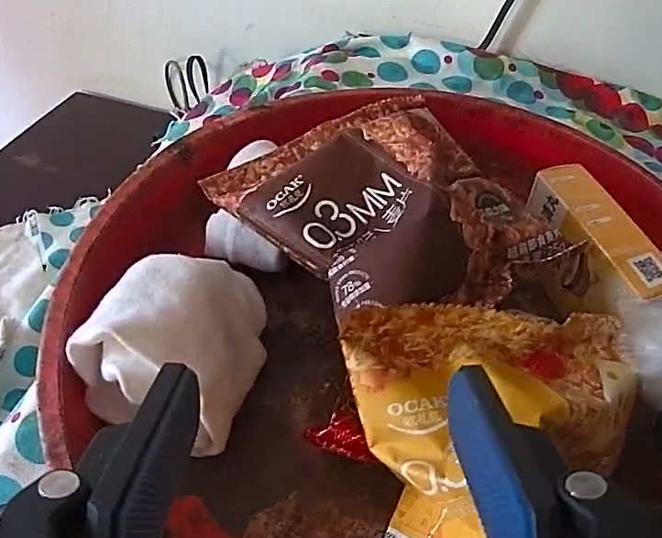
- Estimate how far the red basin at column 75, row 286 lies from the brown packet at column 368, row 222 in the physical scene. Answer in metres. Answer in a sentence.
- It's about 0.114 m.
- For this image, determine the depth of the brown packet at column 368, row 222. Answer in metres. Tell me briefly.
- Looks like 0.200 m.
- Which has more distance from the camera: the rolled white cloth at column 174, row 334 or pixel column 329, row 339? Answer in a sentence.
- It's pixel column 329, row 339.
